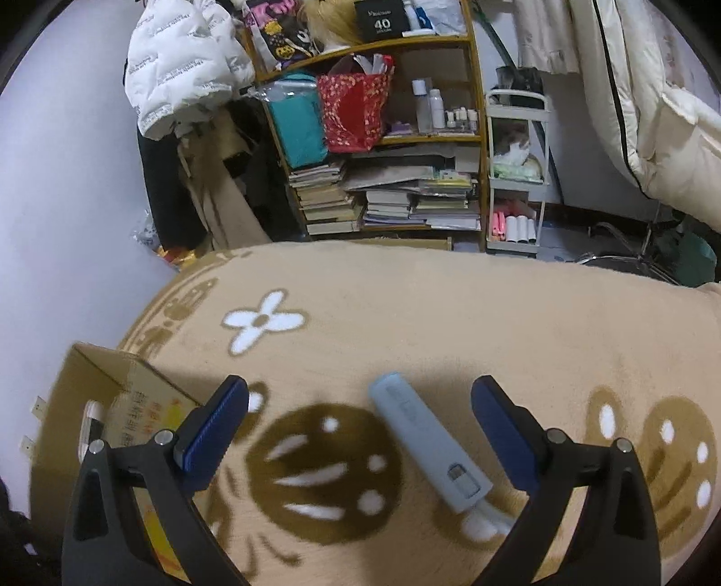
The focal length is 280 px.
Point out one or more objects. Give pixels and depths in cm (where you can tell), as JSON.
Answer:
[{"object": "cluttered bookshelf", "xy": [382, 149], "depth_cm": 81.4}, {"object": "cardboard box", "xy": [108, 415]}, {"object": "small white cart", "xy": [517, 180], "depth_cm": 68.8}, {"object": "white jacket", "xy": [180, 59]}]

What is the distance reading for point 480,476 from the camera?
12.8 centimetres

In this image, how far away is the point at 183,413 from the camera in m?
0.153

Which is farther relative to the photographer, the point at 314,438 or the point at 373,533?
the point at 314,438

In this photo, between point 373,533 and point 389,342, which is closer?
point 373,533

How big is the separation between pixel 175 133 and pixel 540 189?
46.68 inches

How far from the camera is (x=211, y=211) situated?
90.6 cm

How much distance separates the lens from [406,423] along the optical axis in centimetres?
16.4

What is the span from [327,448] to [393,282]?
7.07 inches

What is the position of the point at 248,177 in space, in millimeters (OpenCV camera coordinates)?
(-429, -465, 935)

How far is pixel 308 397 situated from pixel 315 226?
0.903 meters

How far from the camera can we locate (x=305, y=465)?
17.2cm

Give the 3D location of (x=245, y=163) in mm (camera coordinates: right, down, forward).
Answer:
(-439, -516, 909)

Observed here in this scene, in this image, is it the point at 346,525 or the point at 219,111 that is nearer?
the point at 346,525

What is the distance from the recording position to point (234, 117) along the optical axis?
784 mm

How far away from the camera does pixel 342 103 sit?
0.638 meters

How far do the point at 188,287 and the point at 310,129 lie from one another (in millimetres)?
609

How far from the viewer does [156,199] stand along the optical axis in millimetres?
745
